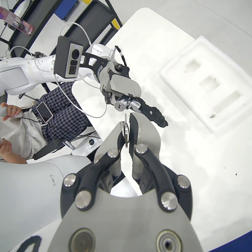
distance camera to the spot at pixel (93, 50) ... 33.5 centimetres
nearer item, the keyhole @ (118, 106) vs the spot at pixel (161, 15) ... the keyhole @ (118, 106)
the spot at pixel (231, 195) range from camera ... 36.5 centimetres
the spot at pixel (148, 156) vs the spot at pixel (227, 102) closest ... the spot at pixel (148, 156)
